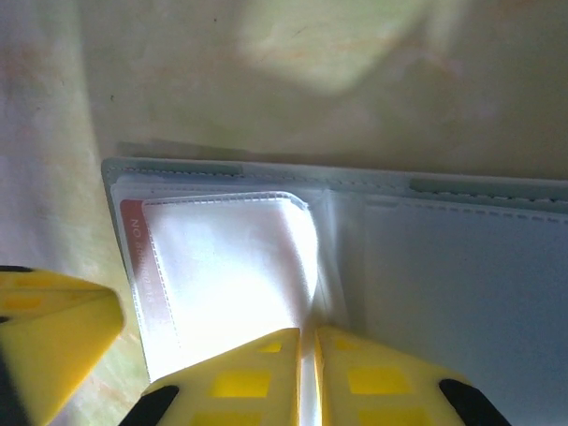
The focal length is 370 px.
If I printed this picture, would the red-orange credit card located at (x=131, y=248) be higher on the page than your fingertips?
Yes.
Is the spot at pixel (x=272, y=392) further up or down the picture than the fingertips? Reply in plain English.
In the picture, the spot at pixel (x=272, y=392) appears further down.
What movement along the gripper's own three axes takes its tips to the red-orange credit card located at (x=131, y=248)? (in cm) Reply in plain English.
The fingertips need to go 5.3 cm to the left, 1.4 cm up and 2.3 cm forward.
